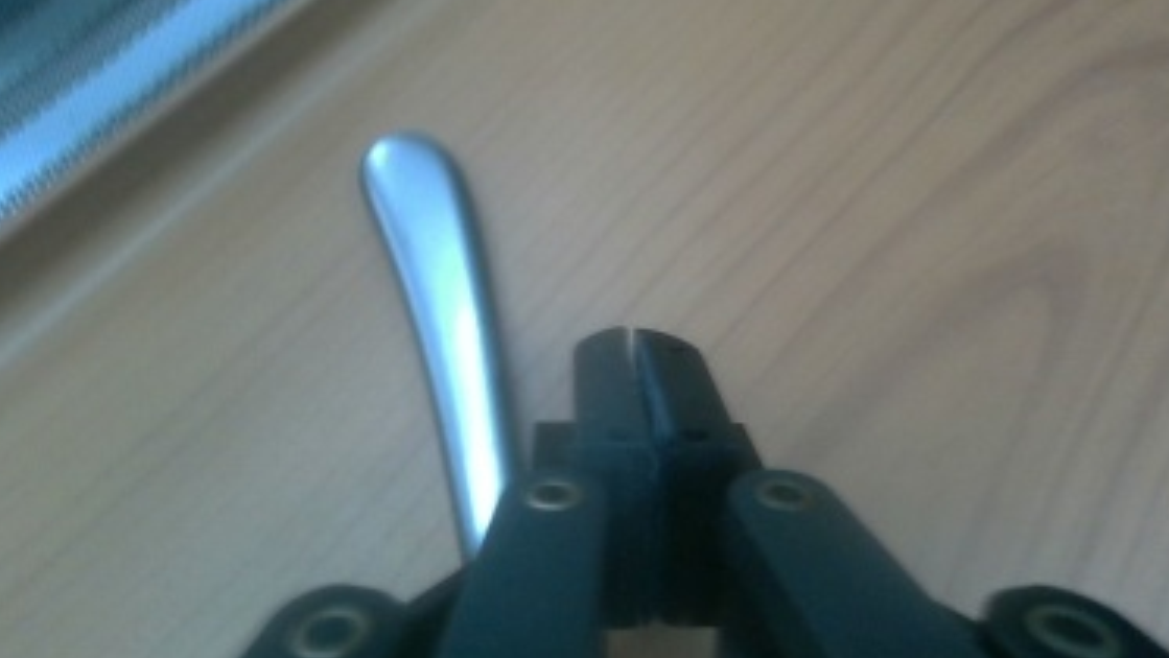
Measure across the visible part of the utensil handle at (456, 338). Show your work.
Real span: about 1.4 cm
Edge pixels: (420, 349), (496, 328)
Span in pixels = sqrt((496 - 420)^2 + (349 - 328)^2) = 79 px
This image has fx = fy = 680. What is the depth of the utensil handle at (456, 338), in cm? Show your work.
Depth = focal length * real span / span in pixels = 680 * 1.4 / 79 = 12.1 cm
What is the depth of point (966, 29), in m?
0.151
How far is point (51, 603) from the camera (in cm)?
10.3
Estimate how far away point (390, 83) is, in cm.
13.7
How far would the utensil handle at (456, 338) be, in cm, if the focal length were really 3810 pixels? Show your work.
Depth = focal length * real span / span in pixels = 3810 * 1.4 / 79 = 67.5 cm
